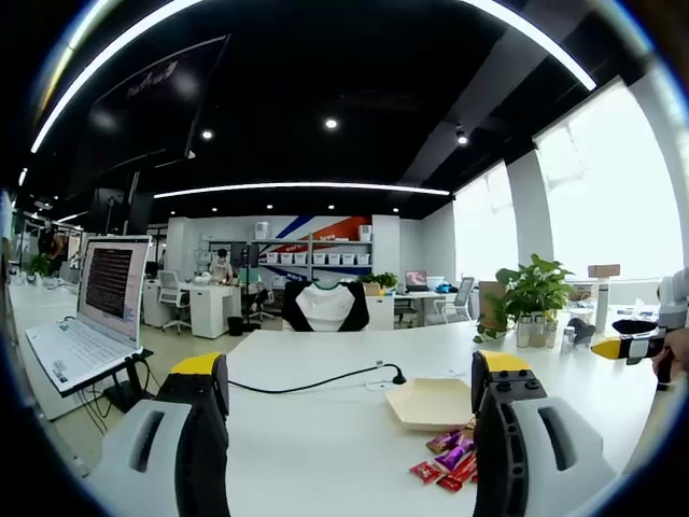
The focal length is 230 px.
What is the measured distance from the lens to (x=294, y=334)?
1007mm

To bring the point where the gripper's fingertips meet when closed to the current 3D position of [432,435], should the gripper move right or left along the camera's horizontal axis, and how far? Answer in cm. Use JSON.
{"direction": "right", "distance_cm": 14.6}

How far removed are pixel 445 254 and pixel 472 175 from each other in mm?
1726

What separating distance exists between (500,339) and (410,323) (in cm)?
307.0

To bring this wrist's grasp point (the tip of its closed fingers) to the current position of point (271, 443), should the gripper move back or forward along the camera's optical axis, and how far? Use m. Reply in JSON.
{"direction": "forward", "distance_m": 0.139}

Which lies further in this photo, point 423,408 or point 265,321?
point 265,321

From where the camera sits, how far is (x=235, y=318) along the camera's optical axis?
317.0 cm

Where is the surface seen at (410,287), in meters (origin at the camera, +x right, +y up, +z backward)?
(0.885, -0.459, -3.244)

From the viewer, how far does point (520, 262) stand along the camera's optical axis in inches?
89.58

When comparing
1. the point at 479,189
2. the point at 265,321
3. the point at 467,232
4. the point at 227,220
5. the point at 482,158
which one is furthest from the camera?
the point at 227,220

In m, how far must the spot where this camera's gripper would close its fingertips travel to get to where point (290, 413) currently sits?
0.39

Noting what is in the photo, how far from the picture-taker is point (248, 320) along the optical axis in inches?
135.04

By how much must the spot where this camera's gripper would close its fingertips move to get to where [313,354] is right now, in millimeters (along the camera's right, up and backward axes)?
(-128, -299, -615)

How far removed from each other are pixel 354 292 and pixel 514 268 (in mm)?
2476

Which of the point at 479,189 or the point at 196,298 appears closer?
the point at 196,298

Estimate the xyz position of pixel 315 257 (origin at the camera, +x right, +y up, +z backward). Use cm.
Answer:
(-76.2, -4.3, -491.6)

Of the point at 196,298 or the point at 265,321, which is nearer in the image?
the point at 196,298

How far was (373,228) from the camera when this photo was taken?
515.6 centimetres

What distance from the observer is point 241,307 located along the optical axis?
151.61 inches

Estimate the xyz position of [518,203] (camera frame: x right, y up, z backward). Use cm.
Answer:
(216.7, 68.4, -227.8)

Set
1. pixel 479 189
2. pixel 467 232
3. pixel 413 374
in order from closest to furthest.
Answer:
pixel 413 374, pixel 479 189, pixel 467 232

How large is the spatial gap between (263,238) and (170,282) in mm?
2549

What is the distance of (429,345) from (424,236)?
189.98 inches

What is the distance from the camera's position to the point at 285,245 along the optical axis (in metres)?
5.07

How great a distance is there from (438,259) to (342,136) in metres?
3.18

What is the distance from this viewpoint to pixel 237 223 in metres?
5.00

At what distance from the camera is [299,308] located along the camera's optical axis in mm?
1154
